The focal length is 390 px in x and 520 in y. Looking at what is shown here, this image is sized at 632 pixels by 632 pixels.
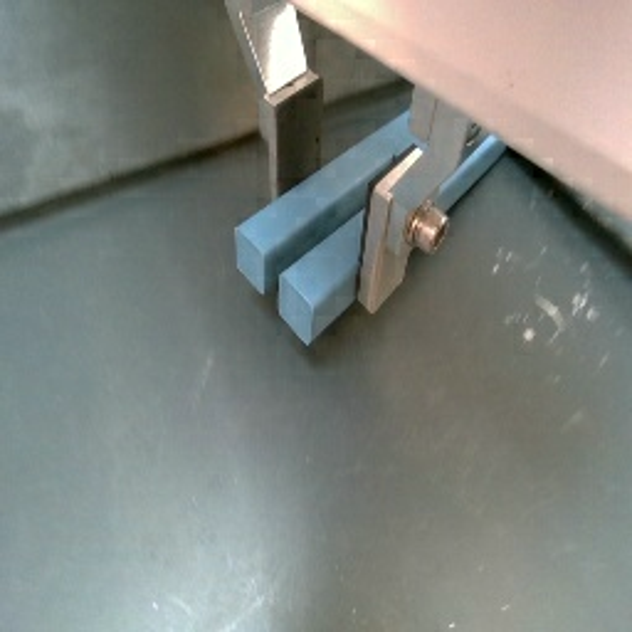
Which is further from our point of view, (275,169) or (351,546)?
(275,169)

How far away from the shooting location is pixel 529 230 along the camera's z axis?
0.181 m

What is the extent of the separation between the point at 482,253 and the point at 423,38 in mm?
122

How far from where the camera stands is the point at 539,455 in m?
0.131

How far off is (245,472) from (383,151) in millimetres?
120

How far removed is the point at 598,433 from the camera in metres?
0.135

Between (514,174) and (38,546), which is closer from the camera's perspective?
(38,546)

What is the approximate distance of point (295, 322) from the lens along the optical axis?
13.5cm

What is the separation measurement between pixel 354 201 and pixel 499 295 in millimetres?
69

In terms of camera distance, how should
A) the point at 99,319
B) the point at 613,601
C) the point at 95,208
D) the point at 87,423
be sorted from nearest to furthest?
the point at 613,601 → the point at 87,423 → the point at 99,319 → the point at 95,208

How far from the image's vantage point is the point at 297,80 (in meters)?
0.138

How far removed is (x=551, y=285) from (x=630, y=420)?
4.9 centimetres

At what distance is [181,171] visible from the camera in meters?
0.196

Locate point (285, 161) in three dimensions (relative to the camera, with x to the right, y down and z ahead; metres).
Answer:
(-0.009, -0.044, 0.146)

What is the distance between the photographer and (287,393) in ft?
0.459

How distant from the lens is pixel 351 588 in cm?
11.1

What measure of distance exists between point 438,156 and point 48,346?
14.7 centimetres

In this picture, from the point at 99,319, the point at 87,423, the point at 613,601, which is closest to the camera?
the point at 613,601

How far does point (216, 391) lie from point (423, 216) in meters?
0.084

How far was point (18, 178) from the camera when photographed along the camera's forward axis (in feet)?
0.556

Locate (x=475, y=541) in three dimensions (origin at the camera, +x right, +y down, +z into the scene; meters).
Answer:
(0.051, 0.051, 0.118)

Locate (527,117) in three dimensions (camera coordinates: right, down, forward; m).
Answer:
(0.035, -0.024, 0.061)

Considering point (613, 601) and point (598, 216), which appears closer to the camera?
point (613, 601)
